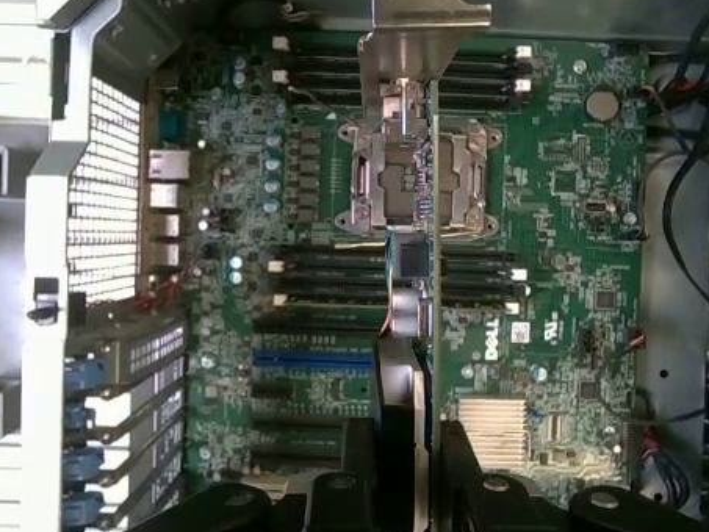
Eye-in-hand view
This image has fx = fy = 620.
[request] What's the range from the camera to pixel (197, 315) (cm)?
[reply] 39.2
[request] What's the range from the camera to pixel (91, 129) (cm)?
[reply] 28.6
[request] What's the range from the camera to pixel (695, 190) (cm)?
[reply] 39.1
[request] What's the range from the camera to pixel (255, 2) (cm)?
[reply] 33.9
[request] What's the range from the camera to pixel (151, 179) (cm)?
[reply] 36.0
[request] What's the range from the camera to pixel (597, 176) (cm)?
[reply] 38.4
